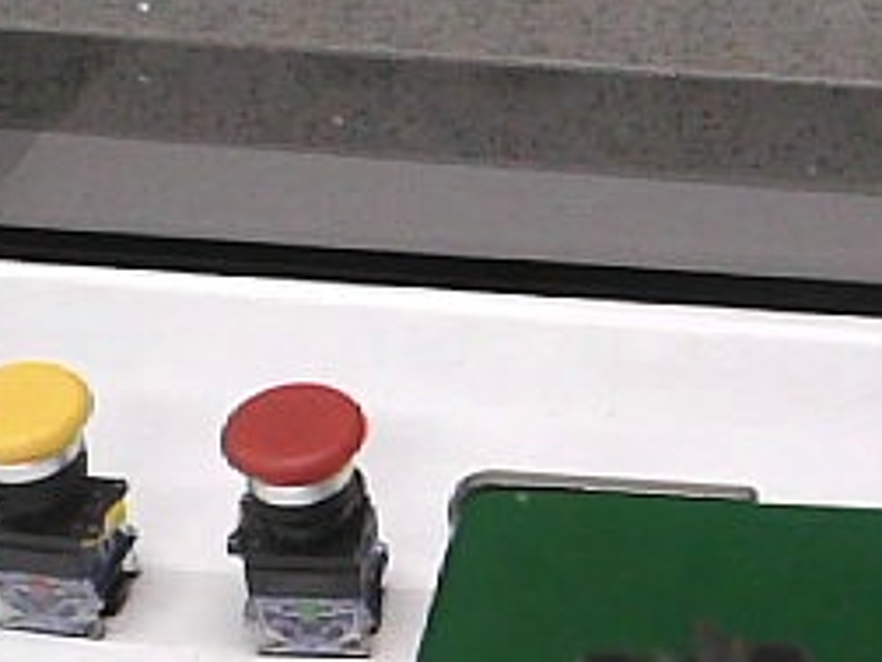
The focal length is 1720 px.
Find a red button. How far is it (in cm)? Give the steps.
Pixel: (292, 436)
Opposite edges: (225, 434), (365, 434)
Span in pixels = 365 − 225 = 140 px
Physical span ≈ 3.7 cm
Depth = focal length × physical span / span in pixels = 1720 × 3.7 / 140 = 45.5 cm
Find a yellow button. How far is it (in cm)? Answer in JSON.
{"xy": [19, 411], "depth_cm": 47.1}
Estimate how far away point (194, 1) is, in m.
0.622
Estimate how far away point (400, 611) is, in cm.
51.9
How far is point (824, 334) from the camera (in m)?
0.630
